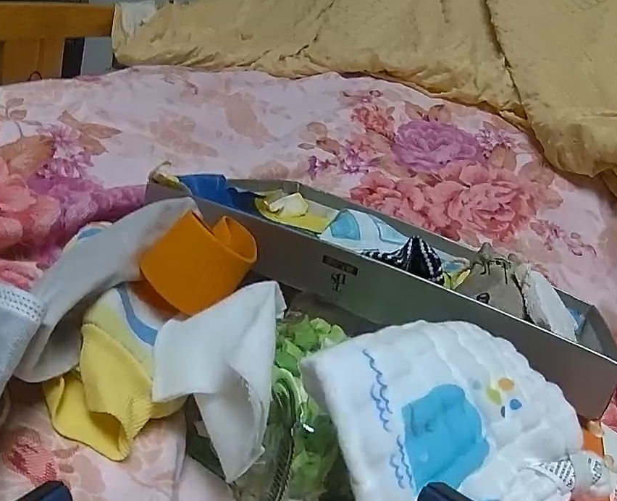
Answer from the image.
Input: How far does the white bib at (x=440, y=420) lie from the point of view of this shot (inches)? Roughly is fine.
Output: 8 inches
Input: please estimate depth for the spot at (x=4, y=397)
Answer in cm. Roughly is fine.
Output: 21 centimeters
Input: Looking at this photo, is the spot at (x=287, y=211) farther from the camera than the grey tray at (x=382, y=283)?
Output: Yes
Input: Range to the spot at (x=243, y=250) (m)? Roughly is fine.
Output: 0.32 meters
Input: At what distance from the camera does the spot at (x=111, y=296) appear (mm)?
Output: 245 millimeters
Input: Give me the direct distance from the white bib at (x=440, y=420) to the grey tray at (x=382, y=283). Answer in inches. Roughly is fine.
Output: 5 inches
